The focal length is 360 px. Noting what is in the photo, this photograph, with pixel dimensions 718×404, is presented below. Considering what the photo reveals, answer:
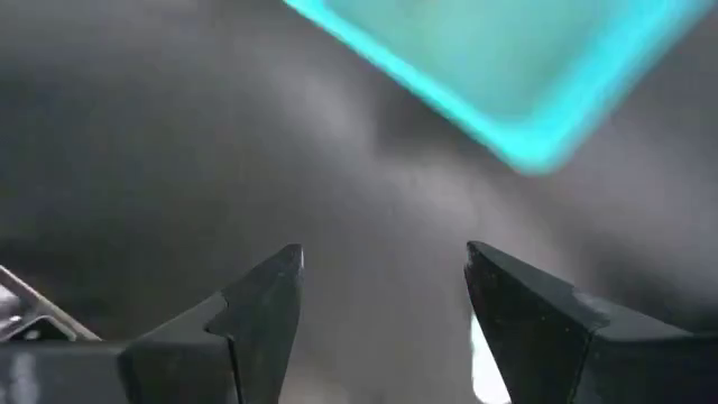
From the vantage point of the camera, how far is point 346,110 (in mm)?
270

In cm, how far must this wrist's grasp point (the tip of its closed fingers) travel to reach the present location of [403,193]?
16.9

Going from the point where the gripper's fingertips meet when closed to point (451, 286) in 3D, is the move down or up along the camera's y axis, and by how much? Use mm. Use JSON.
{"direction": "down", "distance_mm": 48}

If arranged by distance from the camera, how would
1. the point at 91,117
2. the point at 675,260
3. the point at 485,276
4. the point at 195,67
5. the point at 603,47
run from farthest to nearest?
the point at 91,117, the point at 195,67, the point at 675,260, the point at 603,47, the point at 485,276

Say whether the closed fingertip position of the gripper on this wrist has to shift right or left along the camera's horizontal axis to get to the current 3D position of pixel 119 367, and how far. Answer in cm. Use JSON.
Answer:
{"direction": "left", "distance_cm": 3.4}

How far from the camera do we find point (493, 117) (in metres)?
0.24

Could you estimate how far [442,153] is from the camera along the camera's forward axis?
26.2 centimetres

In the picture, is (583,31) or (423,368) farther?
(423,368)

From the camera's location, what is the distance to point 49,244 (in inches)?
14.54

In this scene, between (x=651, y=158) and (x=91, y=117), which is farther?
(x=91, y=117)

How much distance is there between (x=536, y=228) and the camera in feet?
0.85

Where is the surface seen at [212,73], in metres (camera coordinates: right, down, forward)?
(-0.114, -0.100, 0.286)

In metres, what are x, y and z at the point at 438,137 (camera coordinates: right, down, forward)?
(0.057, -0.045, 0.260)

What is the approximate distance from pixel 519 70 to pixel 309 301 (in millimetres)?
239

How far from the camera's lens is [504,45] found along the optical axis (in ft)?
0.77

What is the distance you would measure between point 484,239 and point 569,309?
210mm

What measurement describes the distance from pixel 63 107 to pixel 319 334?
1.009ft

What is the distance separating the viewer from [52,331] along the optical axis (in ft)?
1.22

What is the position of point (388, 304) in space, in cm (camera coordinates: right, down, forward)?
(2.6, 8.5, 29.9)

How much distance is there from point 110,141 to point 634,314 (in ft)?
1.25

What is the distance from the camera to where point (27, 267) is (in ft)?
1.26

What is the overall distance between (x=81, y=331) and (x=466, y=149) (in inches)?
16.68

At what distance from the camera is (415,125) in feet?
0.86

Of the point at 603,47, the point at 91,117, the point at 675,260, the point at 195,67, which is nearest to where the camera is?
the point at 603,47

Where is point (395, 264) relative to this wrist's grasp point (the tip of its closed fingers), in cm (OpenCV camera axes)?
(2.0, 3.2, 18.0)

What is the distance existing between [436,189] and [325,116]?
99mm

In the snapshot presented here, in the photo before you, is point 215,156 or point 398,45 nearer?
point 398,45
